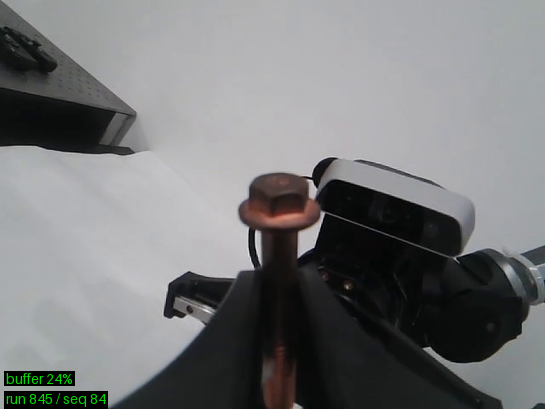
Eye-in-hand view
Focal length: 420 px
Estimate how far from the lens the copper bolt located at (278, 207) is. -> 98 millimetres
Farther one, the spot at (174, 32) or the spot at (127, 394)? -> the spot at (174, 32)
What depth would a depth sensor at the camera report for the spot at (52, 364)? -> 316 millimetres
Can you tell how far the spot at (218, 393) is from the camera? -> 63 millimetres
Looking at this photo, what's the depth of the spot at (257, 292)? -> 100 millimetres
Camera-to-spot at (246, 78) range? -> 762 millimetres
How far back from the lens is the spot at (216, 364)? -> 72 millimetres
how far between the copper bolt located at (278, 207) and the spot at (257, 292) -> 21 millimetres
